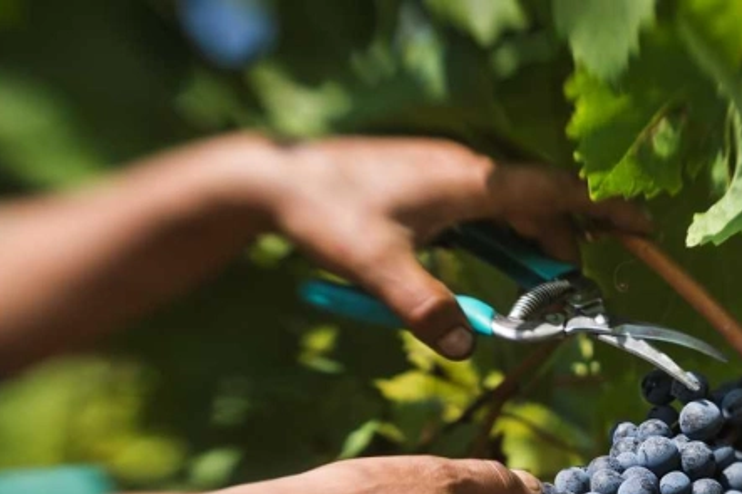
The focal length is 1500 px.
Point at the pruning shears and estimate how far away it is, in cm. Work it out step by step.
Position in the image: (535, 308)
Endpoints: (307, 282), (726, 359)
Size in the image = √((726 − 307)² + (359 − 282)²) = 426 px
Real size ≈ 18.3 cm
Depth = focal length × real size / size in the image = 1500 × 18.3 / 426 = 64.4 cm
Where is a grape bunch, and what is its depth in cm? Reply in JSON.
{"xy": [667, 491], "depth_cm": 60.7}
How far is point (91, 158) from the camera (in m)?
0.761
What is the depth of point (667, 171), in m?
0.638
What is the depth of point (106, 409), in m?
0.906
